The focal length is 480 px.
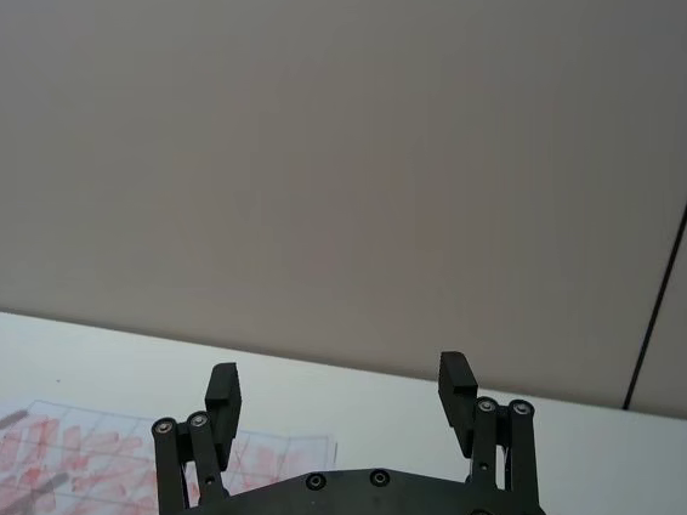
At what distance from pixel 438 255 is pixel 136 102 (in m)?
0.269

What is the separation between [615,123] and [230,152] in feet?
0.897

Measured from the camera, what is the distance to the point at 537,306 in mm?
380

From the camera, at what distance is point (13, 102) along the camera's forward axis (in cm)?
39.4

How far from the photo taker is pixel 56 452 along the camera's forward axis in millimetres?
346

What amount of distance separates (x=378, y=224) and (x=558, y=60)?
16.5cm

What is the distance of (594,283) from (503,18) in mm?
201

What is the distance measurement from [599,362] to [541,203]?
15.0 cm

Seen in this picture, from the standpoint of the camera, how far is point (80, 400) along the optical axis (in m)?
0.387

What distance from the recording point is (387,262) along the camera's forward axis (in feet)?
1.268

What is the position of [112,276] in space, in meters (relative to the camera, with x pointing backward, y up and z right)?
(-0.447, -0.018, -0.220)

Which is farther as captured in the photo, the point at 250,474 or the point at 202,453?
the point at 250,474

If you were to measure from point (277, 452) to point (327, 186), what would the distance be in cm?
20.5

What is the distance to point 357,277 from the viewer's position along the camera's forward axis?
39.8cm

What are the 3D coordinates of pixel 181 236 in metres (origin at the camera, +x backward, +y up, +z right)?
(-0.414, 0.019, -0.142)

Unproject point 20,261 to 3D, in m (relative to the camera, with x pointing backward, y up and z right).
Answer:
(-0.464, -0.004, -0.323)

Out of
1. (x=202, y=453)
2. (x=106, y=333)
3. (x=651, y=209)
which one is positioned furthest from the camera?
(x=106, y=333)

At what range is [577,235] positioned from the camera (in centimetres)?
34.7

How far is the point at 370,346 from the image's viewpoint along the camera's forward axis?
16.79 inches

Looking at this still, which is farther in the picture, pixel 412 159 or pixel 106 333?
pixel 106 333

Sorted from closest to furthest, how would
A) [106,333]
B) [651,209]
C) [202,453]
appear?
[202,453] → [651,209] → [106,333]

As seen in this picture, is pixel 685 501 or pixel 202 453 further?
pixel 685 501

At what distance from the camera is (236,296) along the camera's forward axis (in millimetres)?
430
